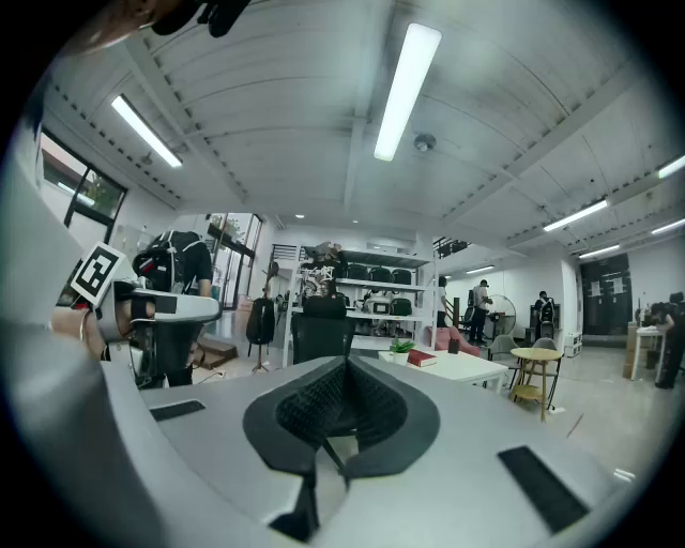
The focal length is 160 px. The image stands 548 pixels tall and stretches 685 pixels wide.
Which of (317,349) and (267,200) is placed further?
(267,200)

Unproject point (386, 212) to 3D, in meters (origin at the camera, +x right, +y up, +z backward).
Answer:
(0.789, 1.184, -2.934)

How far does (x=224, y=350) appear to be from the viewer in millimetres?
2108

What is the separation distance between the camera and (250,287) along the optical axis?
631.1cm

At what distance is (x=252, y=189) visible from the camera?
250.1 cm

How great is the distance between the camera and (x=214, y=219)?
4.169m

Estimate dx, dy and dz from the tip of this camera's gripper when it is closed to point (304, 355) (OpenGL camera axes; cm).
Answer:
(-33.1, -61.7, -111.0)

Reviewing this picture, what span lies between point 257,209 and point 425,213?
3.281 meters

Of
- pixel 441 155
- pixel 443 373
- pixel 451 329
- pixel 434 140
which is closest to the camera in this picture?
pixel 443 373

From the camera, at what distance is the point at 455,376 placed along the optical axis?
774 millimetres

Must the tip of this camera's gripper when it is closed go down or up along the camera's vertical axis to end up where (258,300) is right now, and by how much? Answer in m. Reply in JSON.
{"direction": "down", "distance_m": 0.290}

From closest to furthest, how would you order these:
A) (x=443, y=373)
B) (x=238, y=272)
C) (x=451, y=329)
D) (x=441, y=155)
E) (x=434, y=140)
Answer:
(x=443, y=373)
(x=434, y=140)
(x=441, y=155)
(x=451, y=329)
(x=238, y=272)

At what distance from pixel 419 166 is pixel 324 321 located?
7.271 ft

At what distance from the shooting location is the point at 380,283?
2130 mm

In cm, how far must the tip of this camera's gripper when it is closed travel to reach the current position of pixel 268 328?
218.8

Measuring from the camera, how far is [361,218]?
2.927 m

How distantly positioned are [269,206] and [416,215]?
9.425 feet

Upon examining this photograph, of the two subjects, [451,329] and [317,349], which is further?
[451,329]

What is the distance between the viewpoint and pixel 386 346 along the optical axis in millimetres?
2155

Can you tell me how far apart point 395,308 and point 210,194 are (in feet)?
13.000

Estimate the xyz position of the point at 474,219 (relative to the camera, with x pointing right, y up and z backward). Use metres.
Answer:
(2.597, 1.093, -2.654)

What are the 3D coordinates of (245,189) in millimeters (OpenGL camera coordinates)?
(-1839, 1547, -2488)

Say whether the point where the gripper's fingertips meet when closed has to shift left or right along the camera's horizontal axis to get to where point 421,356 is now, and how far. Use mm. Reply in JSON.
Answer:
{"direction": "right", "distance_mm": 559}

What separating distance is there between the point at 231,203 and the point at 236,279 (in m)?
4.019

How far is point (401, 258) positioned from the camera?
228.5 cm

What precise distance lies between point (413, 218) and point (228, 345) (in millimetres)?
4216

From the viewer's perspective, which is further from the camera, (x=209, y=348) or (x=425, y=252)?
(x=425, y=252)
